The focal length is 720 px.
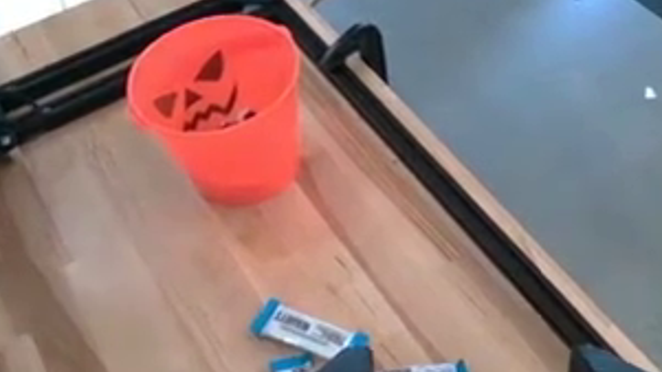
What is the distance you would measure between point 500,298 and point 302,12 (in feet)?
1.345

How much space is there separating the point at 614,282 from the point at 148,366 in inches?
48.50

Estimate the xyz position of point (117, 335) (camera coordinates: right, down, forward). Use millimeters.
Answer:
(-177, 127, 616)

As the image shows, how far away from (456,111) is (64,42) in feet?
4.074

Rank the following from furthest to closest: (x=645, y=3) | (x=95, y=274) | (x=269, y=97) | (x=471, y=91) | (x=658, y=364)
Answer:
(x=645, y=3)
(x=471, y=91)
(x=658, y=364)
(x=269, y=97)
(x=95, y=274)

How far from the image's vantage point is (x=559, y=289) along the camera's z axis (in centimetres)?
56.9

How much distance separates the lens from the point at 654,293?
150.2 centimetres

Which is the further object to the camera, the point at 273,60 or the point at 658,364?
the point at 658,364

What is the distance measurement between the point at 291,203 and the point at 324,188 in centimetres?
3.5

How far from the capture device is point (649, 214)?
163.3 cm

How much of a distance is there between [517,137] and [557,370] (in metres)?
1.372

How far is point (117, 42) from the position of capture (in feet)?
2.768

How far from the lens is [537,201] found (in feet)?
5.605

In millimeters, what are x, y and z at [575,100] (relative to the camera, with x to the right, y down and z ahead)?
(666, -233, 1902)

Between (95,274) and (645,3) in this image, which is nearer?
(95,274)

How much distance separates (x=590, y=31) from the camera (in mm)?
2063

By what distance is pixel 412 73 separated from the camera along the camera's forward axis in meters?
2.048

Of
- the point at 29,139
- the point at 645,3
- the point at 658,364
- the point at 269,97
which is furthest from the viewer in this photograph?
the point at 645,3

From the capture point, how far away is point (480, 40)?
2097 millimetres

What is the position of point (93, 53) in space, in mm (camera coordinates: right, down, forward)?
(-257, -142, 835)

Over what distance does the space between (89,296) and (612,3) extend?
1938mm

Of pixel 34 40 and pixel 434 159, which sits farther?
pixel 34 40

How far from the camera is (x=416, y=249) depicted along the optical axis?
0.629m
